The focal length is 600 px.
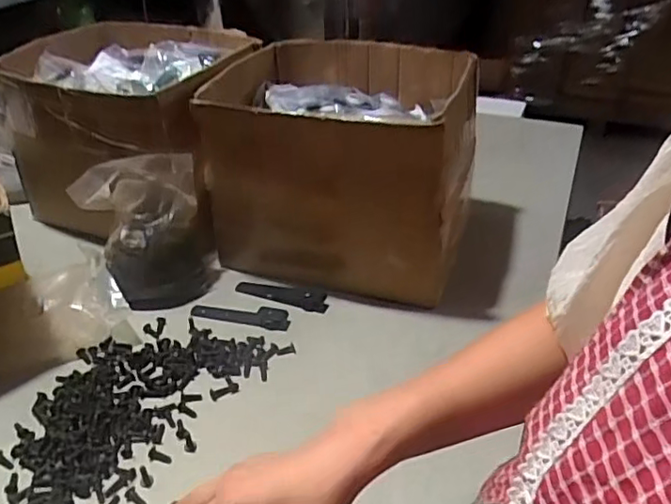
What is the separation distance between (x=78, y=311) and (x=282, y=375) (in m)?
0.254

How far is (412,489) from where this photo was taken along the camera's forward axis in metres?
0.533

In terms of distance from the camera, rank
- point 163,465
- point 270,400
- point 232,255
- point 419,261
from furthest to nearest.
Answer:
point 232,255 → point 419,261 → point 270,400 → point 163,465

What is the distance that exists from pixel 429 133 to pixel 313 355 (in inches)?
11.12

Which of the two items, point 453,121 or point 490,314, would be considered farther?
point 490,314

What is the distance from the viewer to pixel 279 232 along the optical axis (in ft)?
2.554

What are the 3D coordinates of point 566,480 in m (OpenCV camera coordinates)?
(0.101, 0.099, 0.260)

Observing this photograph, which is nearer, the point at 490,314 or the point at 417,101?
the point at 490,314

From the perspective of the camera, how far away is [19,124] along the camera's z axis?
0.904 m

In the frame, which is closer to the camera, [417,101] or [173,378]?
[173,378]

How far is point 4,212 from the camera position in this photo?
2.037ft

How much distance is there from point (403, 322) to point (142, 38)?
0.712 meters

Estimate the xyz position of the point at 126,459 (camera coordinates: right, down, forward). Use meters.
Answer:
(-0.202, 0.200, 0.576)

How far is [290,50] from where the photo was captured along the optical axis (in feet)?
2.989

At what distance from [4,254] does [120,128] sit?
0.230m

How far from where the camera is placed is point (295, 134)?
26.14 inches

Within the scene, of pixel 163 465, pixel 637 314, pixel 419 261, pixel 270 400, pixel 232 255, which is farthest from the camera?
pixel 232 255

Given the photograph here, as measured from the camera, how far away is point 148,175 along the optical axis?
0.801 meters

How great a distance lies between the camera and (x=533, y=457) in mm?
282

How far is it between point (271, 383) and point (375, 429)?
0.931ft

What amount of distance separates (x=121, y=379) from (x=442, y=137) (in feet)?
1.446

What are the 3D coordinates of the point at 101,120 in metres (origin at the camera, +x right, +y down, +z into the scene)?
(-0.309, -0.173, 0.789)

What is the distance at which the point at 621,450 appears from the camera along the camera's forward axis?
9.45 inches
